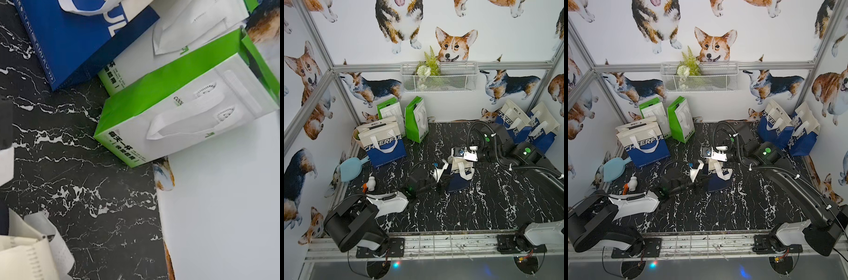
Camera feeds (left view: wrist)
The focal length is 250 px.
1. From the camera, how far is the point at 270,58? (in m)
0.572
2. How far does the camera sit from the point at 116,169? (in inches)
21.6
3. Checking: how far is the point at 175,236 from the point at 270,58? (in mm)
372
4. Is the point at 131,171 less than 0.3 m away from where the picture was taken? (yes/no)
No.
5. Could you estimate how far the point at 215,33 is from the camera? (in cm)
47.4
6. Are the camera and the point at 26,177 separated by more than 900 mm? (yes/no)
No.
